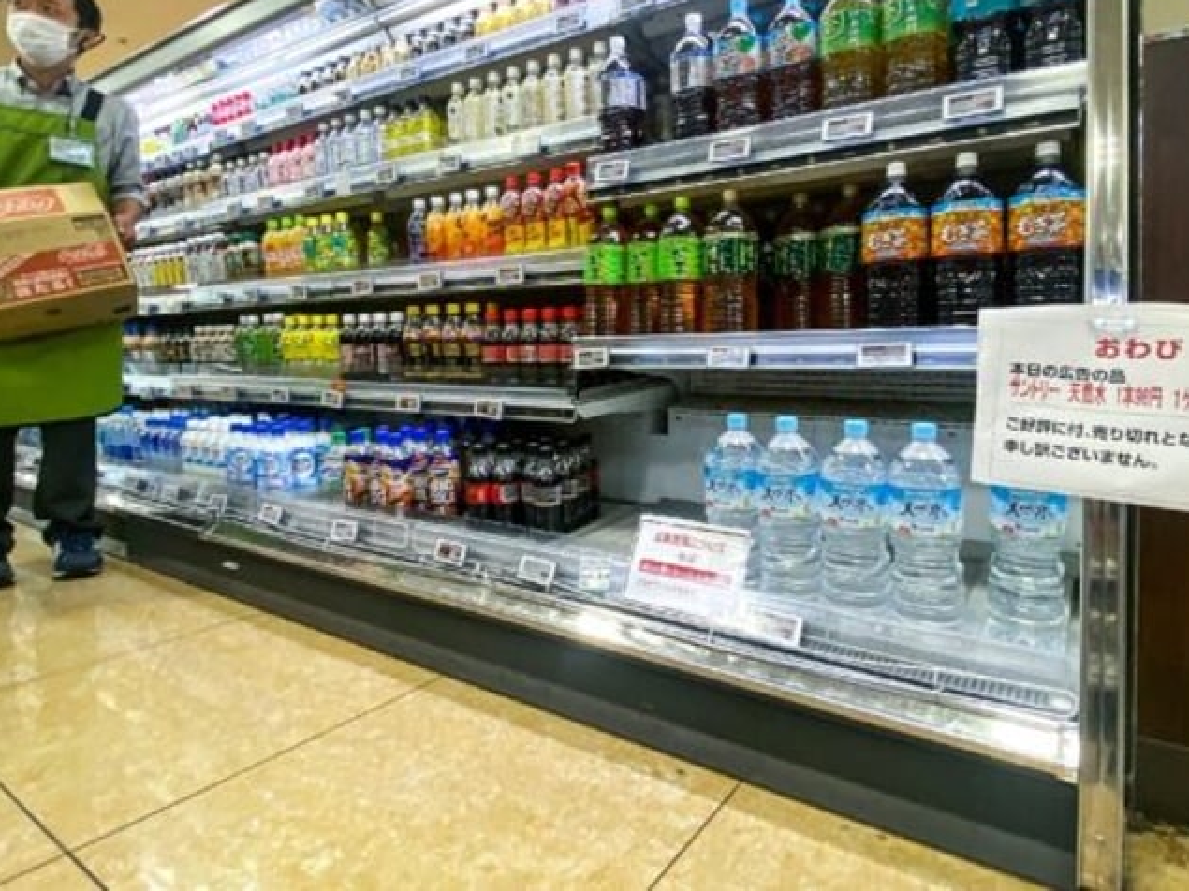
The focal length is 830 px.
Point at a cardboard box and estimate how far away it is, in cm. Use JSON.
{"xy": [27, 261], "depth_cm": 164.7}
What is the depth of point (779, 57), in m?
1.373
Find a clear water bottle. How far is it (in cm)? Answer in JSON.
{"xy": [927, 528], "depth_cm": 123.0}
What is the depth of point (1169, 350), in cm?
90.0
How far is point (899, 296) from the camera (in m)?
1.247
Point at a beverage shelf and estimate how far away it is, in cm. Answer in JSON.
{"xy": [405, 397], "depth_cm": 175.4}
